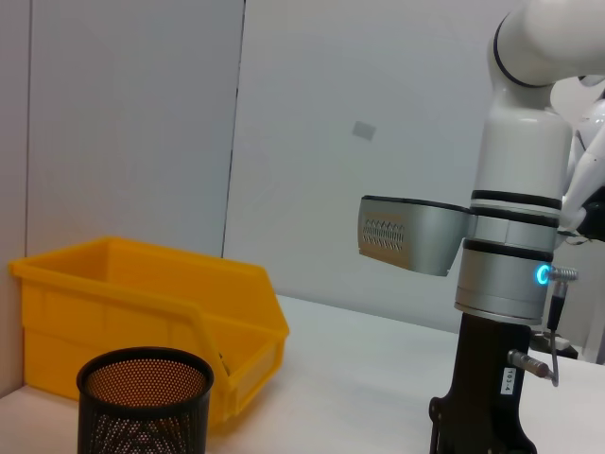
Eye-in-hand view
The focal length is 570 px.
How far off is the bin at (143, 303) from whoever took this picture, in inches?

Around 18.3 inches

Please tell me the depth of the point at (560, 131) as seen from the camera. Measure in inches.

Around 15.6 inches

Depth of the point at (270, 48) from the viewer, in inches?

Around 32.6 inches

Along the viewing direction, how far away is the point at (226, 393), in inches?

Around 17.9 inches

nearer the camera? the point at (254, 21) or the point at (541, 224)

The point at (541, 224)

Guess how far the point at (168, 257) is from the lens. Measure in inches.

Around 23.5 inches

What's the distance from my viewpoint to the point at (97, 293), in inches?

Around 18.7 inches

